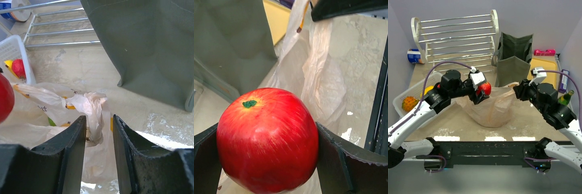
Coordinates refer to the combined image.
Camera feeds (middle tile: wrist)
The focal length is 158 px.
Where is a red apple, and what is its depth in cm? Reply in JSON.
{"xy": [268, 139], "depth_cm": 9.2}
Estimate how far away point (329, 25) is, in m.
0.18
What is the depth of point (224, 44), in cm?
34.3
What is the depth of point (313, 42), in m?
0.19
